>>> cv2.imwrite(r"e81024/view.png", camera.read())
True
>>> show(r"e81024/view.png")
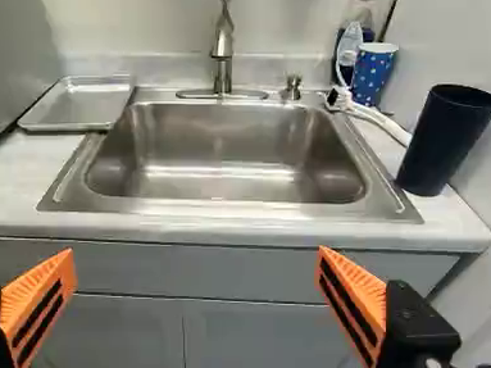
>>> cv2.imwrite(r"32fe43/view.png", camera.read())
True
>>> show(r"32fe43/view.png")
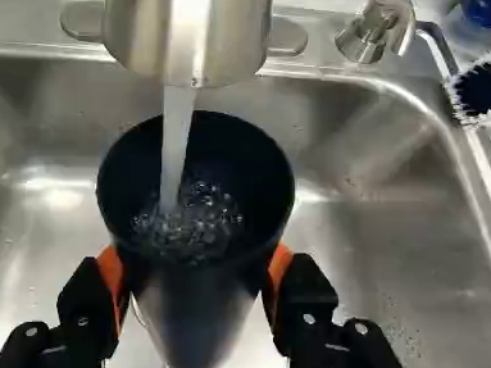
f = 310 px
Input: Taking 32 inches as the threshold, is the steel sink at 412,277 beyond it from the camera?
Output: No
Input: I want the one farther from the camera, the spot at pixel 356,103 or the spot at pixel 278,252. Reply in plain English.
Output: Of the spot at pixel 356,103 and the spot at pixel 278,252, the one with the larger depth is the spot at pixel 356,103.
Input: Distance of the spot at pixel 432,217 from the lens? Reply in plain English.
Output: Measured from the camera, the spot at pixel 432,217 is 14.0 inches away.
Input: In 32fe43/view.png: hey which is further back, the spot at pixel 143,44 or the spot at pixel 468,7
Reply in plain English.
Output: Depth comparison of the spot at pixel 143,44 and the spot at pixel 468,7: the farther is the spot at pixel 468,7.
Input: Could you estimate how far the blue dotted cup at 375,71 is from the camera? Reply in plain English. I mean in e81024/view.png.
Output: The camera is separated from the blue dotted cup at 375,71 by 31.5 inches.
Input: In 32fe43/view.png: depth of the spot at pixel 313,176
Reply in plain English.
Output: The spot at pixel 313,176 has a depth from the camera of 19.0 inches.
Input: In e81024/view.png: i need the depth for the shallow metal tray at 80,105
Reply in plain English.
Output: The shallow metal tray at 80,105 has a depth from the camera of 29.9 inches.
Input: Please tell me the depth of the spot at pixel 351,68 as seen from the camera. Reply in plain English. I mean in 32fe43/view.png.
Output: The camera depth at the spot at pixel 351,68 is 14.2 inches.
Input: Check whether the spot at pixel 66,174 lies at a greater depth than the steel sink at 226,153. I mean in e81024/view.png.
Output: No
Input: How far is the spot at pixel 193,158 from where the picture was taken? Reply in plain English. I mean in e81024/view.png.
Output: From the look of it, the spot at pixel 193,158 is 36.0 inches from the camera.
